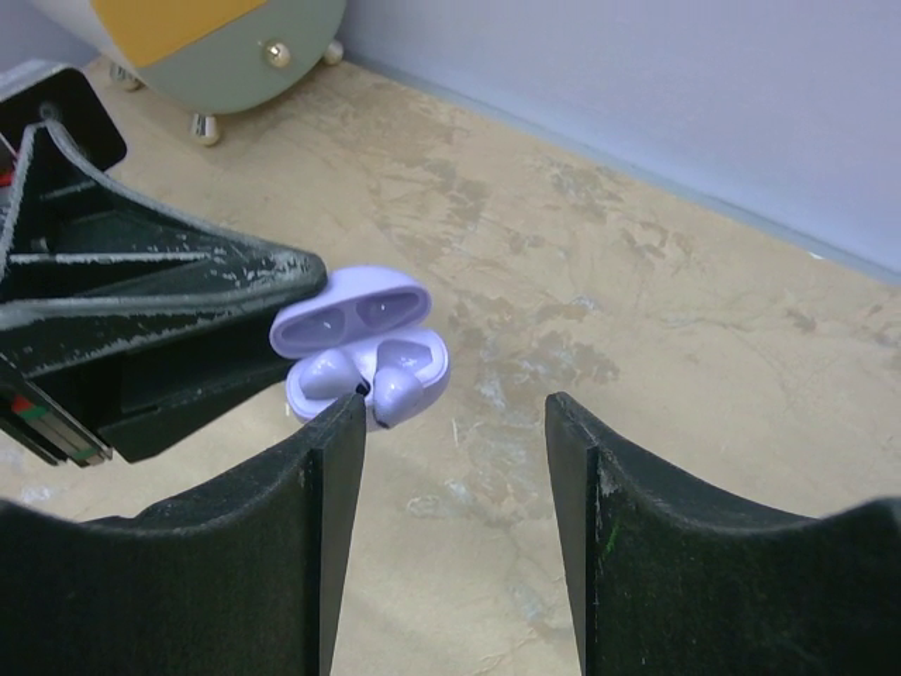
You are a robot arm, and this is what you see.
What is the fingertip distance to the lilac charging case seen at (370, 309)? 3.9 centimetres
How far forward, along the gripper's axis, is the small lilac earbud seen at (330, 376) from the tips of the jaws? 0.9 centimetres
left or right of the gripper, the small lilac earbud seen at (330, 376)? left
